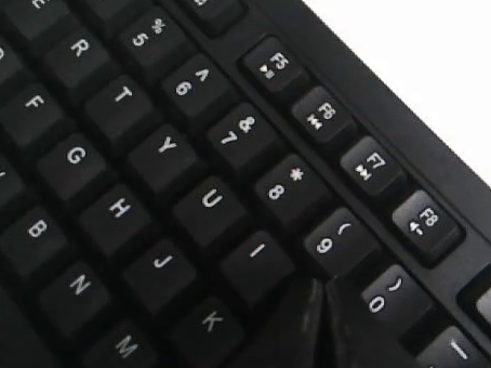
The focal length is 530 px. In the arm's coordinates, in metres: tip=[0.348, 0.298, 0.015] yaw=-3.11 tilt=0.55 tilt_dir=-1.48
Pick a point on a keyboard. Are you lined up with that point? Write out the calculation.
Keyboard: pixel (185, 149)
Spot straight below the gripper: (322, 342)
Offset right in the picture ≈ -0.036 m
Offset up in the picture ≈ 0.048 m
Picture right, in the arm's axes = (cos(yaw), sin(yaw)) = (cos(-3.11), sin(-3.11)) = (-1.000, -0.032)
Picture up, in the arm's axes = (-sin(yaw), cos(yaw)) = (0.032, -1.000)
Move = offset right · picture right + offset up · picture up = -0.036 · (-1.000, -0.032) + 0.048 · (0.032, -1.000) = (0.038, -0.047) m
Goal = tip + move = (0.348, 0.298) + (0.038, -0.047) = (0.386, 0.251) m
Distance to move = √(0.038² + (-0.047)²) = 0.060 m
Lined up (within 0.02 m)? 0.060 ≥ 0.02, so no
